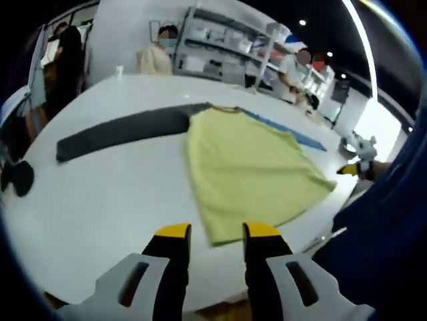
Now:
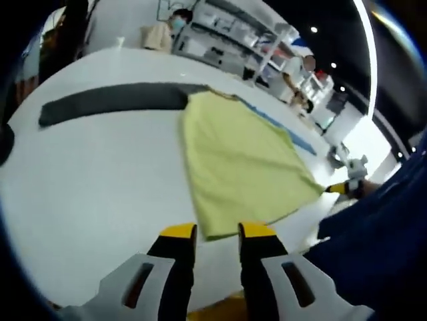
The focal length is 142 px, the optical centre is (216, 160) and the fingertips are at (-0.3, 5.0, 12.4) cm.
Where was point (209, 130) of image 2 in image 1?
[212, 147]
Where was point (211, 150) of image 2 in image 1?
[215, 167]
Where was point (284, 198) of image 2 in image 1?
[291, 202]
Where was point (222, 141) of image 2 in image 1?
[225, 156]
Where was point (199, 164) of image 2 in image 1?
[204, 182]
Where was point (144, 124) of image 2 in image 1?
[152, 151]
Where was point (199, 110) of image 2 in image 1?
[201, 130]
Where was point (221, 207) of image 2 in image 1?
[227, 217]
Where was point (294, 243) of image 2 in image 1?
[302, 244]
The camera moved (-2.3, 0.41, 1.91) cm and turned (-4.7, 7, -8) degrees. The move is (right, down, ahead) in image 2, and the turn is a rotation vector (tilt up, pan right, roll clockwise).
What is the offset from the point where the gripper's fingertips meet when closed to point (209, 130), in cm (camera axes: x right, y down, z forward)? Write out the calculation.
Match in image 1: (212, 147)
Lens distortion: small
With the camera's turn undone = (212, 147) rotated by (4.7, -7, 8) degrees = (197, 133)
Disparity in x = 197 − 209 = -12 px
Pixels from centre = 197 − 216 = -19 px
Depth = (focal length × move right − pixels from centre × move ahead) / disparity = (142 × (-2.3) − (-19) × 1.91) / (-12) = (-326.6 − (-36.29)) / (-12) = -290.31 / (-12) = 24.2 cm
Right of the camera ≈ -1.2 cm
Down from the camera ≈ -5.3 cm
From the fingertips = (right, down, depth) − fingertips = (-1.2, -5.3, 24.2) − (-0.3, 5.0, 12.4) = (-0.9, -10.3, 11.8) cm
Would closing now pinch that exact spot? no
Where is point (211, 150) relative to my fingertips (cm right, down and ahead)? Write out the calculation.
Match in image 1: (215, 167)
Lens distortion: small
With the camera's turn undone = (215, 167) rotated by (4.7, -7, 8) degrees = (197, 154)
Disparity in x = 197 − 211 = -14 px
Pixels from centre = 197 − 216 = -19 px
Depth = (focal length × move right − pixels from centre × move ahead) / disparity = (142 × (-2.3) − (-19) × 1.91) / (-14) = (-326.6 − (-36.29)) / (-14) = -290.31 / (-14) = 20.7 cm
Right of the camera = (x − centre x) × depth / focal length = (211 − 216) × 20.7 / 142 = -0.7 cm
Down from the camera = (y − centre y) × depth / focal length = (150 − 160) × 20.7 / 142 = -1.5 cm
From the fingertips = (right, down, depth) − fingertips = (-0.7, -1.5, 20.7) − (-0.3, 5.0, 12.4) = (-0.4, -6.5, 8.3) cm
Would closing now pinch that exact spot? no
